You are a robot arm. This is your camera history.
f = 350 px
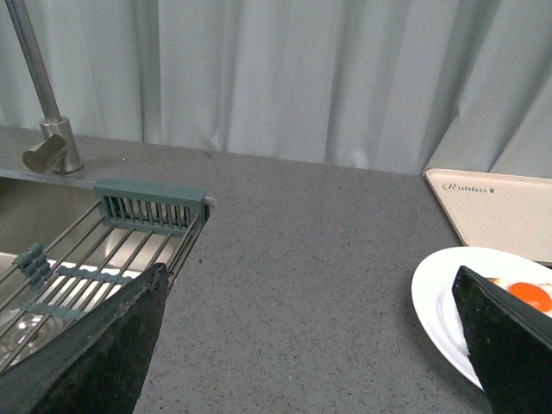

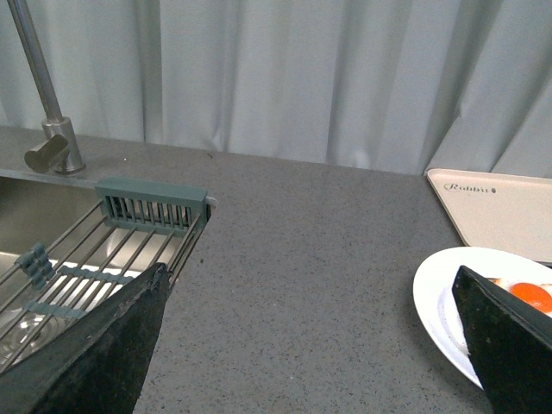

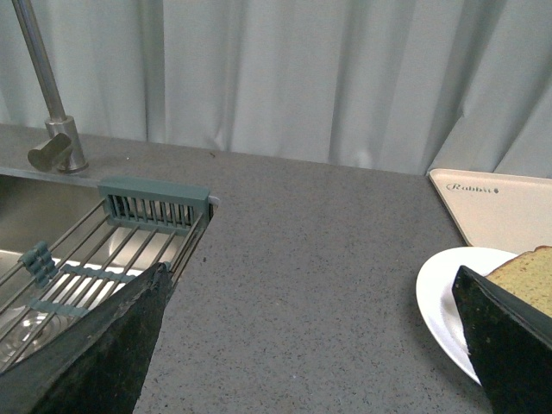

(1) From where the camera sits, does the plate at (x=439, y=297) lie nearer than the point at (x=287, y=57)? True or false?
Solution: True
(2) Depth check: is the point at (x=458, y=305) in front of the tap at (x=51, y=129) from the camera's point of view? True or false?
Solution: True
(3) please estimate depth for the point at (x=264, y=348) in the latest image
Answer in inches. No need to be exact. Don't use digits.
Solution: Fourteen inches
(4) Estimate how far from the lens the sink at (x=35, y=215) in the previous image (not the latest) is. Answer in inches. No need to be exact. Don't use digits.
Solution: Twenty-three inches
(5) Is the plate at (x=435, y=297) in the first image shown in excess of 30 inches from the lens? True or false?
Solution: False
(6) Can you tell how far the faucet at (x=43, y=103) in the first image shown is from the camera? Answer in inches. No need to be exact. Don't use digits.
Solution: Twenty-two inches
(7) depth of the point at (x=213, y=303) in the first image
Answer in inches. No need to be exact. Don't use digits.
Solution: Fifteen inches
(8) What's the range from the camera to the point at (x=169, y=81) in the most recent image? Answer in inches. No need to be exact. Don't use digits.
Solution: Twenty-five inches
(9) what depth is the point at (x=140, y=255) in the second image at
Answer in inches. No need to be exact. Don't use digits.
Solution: Twenty inches
